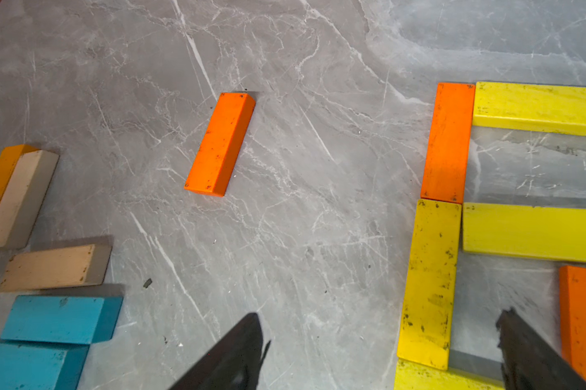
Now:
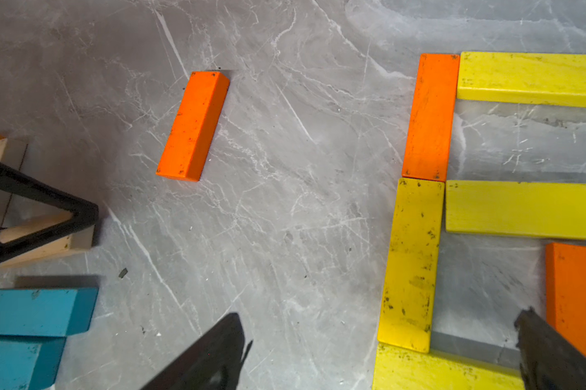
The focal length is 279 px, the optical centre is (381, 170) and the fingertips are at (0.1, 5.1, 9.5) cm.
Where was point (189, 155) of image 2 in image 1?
[217, 171]
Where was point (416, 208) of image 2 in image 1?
[435, 228]
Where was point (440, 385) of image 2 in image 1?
out of view
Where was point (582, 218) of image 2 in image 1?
out of view
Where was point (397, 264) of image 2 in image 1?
[416, 282]
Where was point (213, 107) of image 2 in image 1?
[240, 126]
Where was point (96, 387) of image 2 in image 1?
out of view
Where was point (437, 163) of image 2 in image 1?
[455, 186]
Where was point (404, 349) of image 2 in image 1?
[423, 365]
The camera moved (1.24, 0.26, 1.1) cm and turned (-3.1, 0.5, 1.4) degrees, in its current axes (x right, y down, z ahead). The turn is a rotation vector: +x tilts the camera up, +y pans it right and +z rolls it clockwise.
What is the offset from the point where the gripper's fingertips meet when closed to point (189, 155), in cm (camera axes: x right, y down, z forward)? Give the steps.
In image 1: (217, 171)
Lens distortion: small
Corrected for the turn = (217, 171) rotated by (3.1, -0.5, -1.4) degrees = (213, 160)
Parallax in x = 213 − 189 = 24 px
Pixels from centre = 213 − 381 = -168 px
Depth = (focal length × move right − pixels from centre × move ahead) ÷ parallax = (279 × 1.24 − (-168) × 1.1) ÷ 24 = (345.96 − (-184.8)) ÷ 24 = 530.76 ÷ 24 = 22.1 cm
Right of the camera = (x − centre x) × depth ÷ focal length = (189 − 381) × 22.1 ÷ 279 = -15.2 cm
Down from the camera = (y − centre y) × depth ÷ focal length = (155 − 170) × 22.1 ÷ 279 = -1.2 cm
From the fingertips = (right, down, depth) − fingertips = (-15.2, -1.2, 22.1) − (0.1, 5.1, 9.5) = (-15.3, -6.3, 12.6) cm
Between the fingers? no
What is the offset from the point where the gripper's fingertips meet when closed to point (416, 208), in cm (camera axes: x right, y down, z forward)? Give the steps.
In image 1: (435, 228)
Lens distortion: small
Corrected for the turn = (435, 228) rotated by (3.1, -0.5, -1.4) degrees = (433, 211)
Parallax in x = 433 − 416 = 17 px
Pixels from centre = 433 − 381 = 52 px
Depth = (focal length × move right − pixels from centre × move ahead) ÷ parallax = (279 × 1.24 − 52 × 1.1) ÷ 17 = (345.96 − 57.2) ÷ 17 = 288.76 ÷ 17 = 17.0 cm
Right of the camera = (x − centre x) × depth ÷ focal length = (416 − 381) × 17.0 ÷ 279 = 2.1 cm
Down from the camera = (y − centre y) × depth ÷ focal length = (208 − 170) × 17.0 ÷ 279 = 2.3 cm
From the fingertips = (right, down, depth) − fingertips = (2.1, 2.3, 17.0) − (0.1, 5.1, 9.5) = (2.0, -2.8, 7.5) cm
Between the fingers? no
